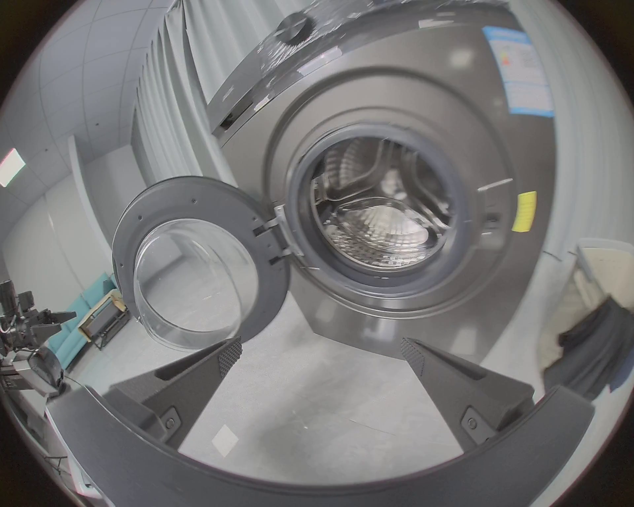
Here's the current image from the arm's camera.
How far is the point at x=391, y=400 from where the picture was taken?
37.5 centimetres

Depth order question: does the point at x=265, y=196 come after the point at x=204, y=193 going away from the camera? Reply YES or NO.
YES

Which one is deeper in the image, the point at x=261, y=202 or the point at x=398, y=286?
the point at x=261, y=202

Is the point at x=438, y=126 nearer the camera than the point at x=186, y=329 is? Reply YES or NO.
YES

Give an estimate of the distance between the point at x=438, y=126 and the point at x=391, y=400.
61.5 centimetres

Distance between the point at x=398, y=286 and the point at x=261, y=202 please
34.8 centimetres

I need the actual distance from the point at x=265, y=196 to the point at x=204, y=193, not the on-screen one.
12.9 centimetres

